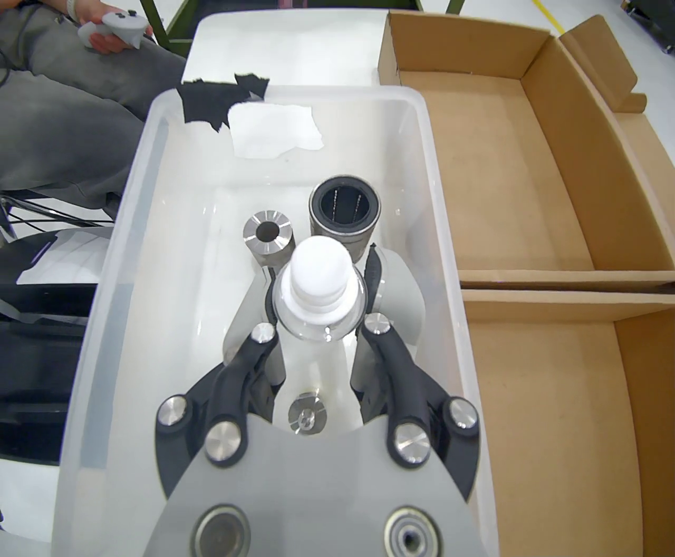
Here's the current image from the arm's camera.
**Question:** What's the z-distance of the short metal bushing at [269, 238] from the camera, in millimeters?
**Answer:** ~203 mm.

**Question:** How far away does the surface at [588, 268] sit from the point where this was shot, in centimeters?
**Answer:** ~23.9 cm.

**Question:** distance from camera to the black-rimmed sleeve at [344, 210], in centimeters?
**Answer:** ~20.1 cm.

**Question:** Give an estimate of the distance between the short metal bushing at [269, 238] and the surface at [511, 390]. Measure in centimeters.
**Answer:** ~23.9 cm.

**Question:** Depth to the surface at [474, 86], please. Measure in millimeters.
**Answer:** ~319 mm.

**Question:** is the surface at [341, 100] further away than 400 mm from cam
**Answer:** Nope.

